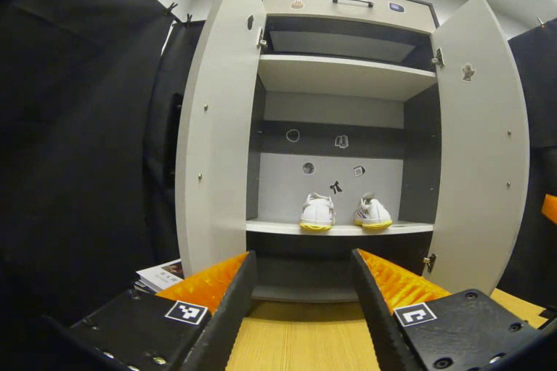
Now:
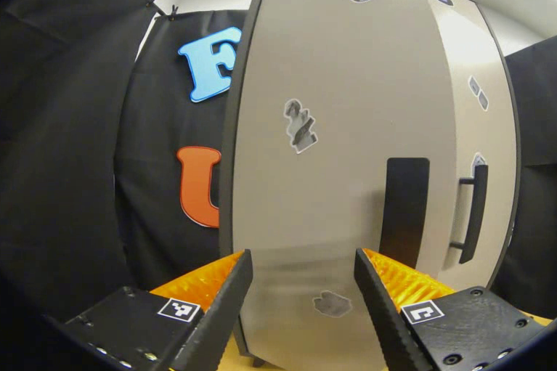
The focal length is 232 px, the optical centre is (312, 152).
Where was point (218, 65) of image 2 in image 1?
hidden
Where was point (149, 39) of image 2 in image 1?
[169, 43]
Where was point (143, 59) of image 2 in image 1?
[165, 61]
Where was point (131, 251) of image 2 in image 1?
[151, 220]
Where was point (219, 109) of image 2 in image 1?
hidden
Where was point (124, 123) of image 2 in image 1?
[151, 114]
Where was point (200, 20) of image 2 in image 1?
hidden
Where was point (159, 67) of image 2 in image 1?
[179, 69]
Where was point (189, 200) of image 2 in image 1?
hidden
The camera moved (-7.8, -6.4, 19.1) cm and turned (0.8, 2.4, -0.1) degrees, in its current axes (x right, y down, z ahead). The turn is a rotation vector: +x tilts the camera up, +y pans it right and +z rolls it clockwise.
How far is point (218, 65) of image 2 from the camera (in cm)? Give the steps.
Match in image 1: hidden, so can't triangulate
Depth by eye ~ 81.5 cm
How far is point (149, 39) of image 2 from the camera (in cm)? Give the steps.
Match in image 1: (169, 43)
Lens distortion: too large to triangulate
Depth by eye ~ 70.2 cm
